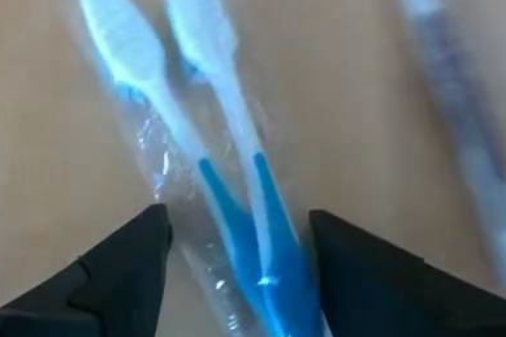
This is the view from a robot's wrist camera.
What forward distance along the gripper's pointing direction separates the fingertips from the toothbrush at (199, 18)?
0.4 inches
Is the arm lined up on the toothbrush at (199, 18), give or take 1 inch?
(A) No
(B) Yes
(A)
